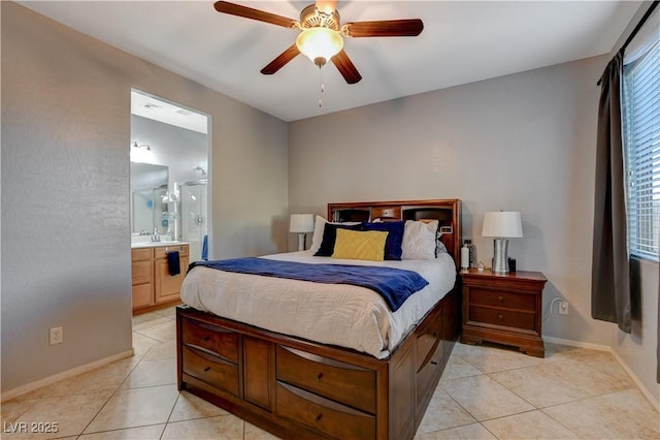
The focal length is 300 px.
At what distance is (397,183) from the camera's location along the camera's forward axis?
3867 millimetres

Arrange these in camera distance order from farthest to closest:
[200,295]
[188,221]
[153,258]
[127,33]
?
[188,221] > [153,258] > [127,33] > [200,295]

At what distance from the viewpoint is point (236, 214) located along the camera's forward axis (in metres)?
3.89

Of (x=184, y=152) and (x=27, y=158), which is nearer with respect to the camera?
(x=27, y=158)

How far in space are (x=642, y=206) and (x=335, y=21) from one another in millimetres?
2578

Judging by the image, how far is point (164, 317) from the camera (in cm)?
389

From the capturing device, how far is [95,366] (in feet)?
8.40

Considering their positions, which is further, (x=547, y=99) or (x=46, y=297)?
(x=547, y=99)

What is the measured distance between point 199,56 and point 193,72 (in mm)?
381

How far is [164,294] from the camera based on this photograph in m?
4.21

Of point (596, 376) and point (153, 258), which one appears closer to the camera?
point (596, 376)

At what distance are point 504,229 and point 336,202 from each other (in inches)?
86.1

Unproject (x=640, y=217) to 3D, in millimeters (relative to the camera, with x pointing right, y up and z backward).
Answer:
(2333, 19, -2270)

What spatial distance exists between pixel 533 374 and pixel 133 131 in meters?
5.62

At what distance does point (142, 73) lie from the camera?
2908 mm

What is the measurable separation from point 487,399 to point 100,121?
3.74m

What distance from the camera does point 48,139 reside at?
2.31 meters

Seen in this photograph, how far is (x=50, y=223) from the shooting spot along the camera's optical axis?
2316 mm

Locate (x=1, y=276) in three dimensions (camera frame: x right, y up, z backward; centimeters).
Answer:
(-227, -39, -209)

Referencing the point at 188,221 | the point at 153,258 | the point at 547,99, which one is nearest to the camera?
the point at 547,99

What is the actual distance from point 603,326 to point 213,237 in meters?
4.07

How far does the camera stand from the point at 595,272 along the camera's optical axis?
258cm

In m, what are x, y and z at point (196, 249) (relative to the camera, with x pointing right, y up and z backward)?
(-2.24, -0.49, -5.08)
